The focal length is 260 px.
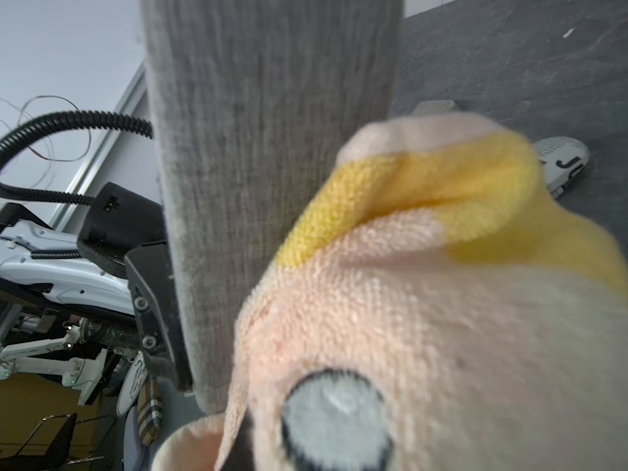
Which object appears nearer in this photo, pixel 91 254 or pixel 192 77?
pixel 192 77

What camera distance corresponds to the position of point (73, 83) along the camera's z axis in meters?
0.484

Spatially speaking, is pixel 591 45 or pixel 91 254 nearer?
pixel 91 254

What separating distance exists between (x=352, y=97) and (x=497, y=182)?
38 millimetres

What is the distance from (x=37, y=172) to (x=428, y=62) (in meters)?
0.827

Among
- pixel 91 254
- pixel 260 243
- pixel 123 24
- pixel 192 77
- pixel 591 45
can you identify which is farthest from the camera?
pixel 123 24

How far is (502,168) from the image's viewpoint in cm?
6.4

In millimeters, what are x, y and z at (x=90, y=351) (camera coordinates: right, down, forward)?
(-990, 477, 1076)

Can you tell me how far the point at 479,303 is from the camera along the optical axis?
5.9 cm

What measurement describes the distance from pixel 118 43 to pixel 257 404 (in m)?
0.706

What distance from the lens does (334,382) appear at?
55 mm

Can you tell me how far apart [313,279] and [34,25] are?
73.0cm

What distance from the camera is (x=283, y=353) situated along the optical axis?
0.061m

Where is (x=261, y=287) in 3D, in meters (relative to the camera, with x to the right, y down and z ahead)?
(-0.015, 0.013, 0.071)

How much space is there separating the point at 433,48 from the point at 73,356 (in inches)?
62.63

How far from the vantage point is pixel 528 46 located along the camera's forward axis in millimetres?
407

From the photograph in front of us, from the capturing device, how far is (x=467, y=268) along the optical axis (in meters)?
0.061

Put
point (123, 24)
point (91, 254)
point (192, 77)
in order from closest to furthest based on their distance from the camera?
point (192, 77) < point (91, 254) < point (123, 24)

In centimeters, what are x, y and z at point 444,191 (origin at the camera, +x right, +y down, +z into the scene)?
(2.9, -0.9, 6.3)

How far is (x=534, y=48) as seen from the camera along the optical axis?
1.308 feet

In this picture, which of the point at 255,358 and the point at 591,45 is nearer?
the point at 255,358

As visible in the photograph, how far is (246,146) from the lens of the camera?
0.058 meters

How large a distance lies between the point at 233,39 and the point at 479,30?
60.8 cm
